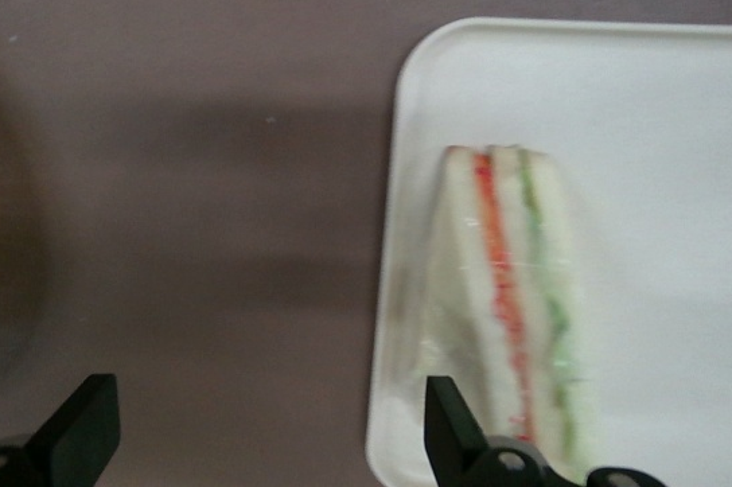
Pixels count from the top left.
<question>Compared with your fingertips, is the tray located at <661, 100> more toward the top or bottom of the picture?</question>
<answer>top</answer>
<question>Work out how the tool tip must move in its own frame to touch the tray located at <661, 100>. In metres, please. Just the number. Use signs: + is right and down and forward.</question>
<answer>[0.169, -0.091, 0.086]</answer>
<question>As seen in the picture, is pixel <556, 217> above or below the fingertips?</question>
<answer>above</answer>
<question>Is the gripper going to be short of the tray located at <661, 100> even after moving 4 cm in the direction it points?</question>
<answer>yes</answer>
